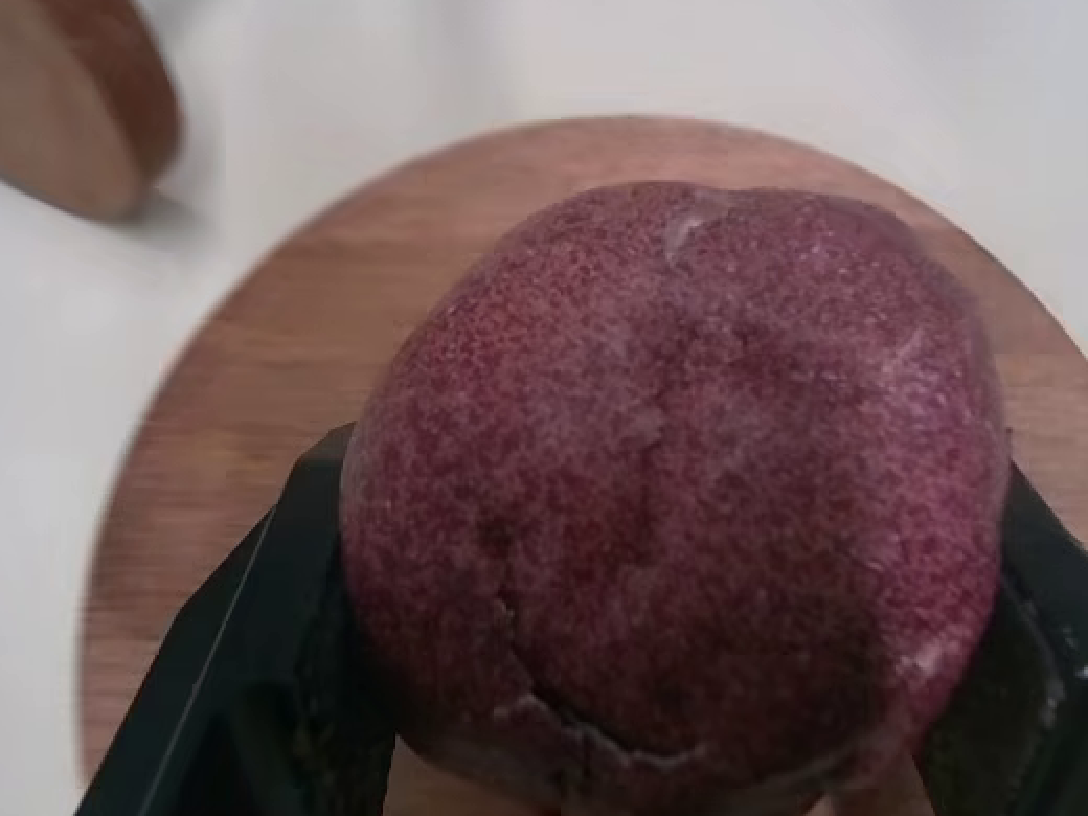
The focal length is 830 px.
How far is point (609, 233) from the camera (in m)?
0.066
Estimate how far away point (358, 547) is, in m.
0.064
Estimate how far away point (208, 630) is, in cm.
6.1
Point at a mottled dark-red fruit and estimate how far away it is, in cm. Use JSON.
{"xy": [676, 499], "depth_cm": 5.7}
